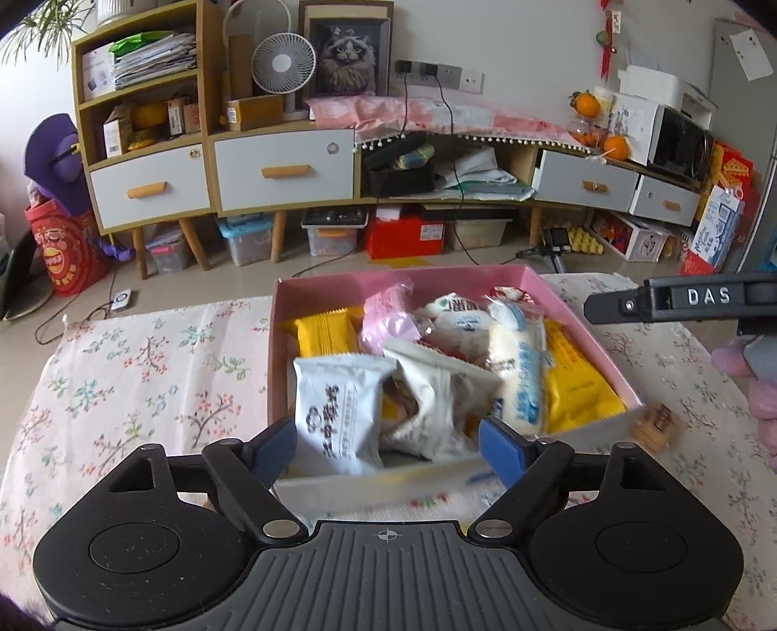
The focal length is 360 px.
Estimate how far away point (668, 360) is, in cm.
32.0
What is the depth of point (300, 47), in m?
0.713
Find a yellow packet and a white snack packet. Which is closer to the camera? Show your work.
Yellow packet: pixel (322, 334), depth ≈ 25.3 cm
White snack packet: pixel (338, 389), depth ≈ 20.7 cm
Compare the depths: 20.7 < 25.3
Closer to the camera: white snack packet
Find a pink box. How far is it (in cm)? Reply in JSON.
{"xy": [297, 296], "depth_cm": 31.6}
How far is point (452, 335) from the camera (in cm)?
26.8
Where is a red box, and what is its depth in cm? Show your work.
Pixel: (408, 235)
Edges: (366, 239), (443, 233)
Apparent span = √((443 - 366)² + (239 - 233)²) = 77 px
True span ≈ 23.5 cm
Depth = focal length · true span / apparent span = 360 · 23.5 / 77 = 109.9 cm
